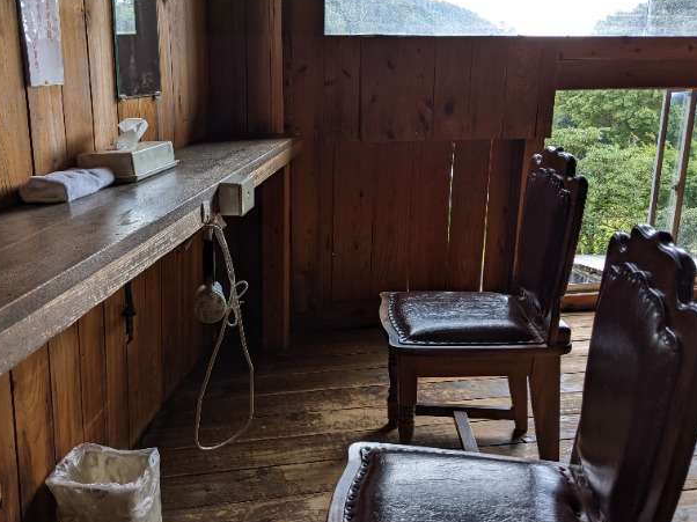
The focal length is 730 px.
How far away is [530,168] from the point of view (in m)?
3.28

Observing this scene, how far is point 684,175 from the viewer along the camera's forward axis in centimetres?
369

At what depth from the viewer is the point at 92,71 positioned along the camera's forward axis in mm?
1793

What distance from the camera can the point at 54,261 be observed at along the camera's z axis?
1068mm

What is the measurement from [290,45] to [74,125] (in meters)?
1.46

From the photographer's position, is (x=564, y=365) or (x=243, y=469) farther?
(x=564, y=365)

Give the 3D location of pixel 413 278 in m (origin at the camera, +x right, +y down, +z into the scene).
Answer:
(0.31, 0.08, 3.42)

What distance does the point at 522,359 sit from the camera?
6.94 ft

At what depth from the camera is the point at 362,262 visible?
3.35 metres

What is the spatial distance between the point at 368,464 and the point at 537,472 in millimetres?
312

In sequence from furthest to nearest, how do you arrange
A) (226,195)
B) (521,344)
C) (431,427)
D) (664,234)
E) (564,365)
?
(564,365) > (431,427) > (521,344) > (226,195) > (664,234)

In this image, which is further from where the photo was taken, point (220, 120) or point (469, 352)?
point (220, 120)

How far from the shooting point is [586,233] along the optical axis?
378 centimetres

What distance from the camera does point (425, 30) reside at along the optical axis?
3133 millimetres

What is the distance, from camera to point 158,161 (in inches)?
74.2

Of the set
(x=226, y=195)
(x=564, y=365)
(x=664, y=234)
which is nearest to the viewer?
(x=664, y=234)

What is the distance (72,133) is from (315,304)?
180 centimetres

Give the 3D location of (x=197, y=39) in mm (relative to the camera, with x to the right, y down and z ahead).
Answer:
(-570, -834, 2721)

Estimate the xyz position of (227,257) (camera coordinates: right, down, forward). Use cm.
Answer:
(-31, -1, 184)

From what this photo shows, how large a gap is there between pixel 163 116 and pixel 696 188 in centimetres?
275

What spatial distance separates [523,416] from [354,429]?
56cm

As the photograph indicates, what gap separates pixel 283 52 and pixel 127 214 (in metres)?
1.77
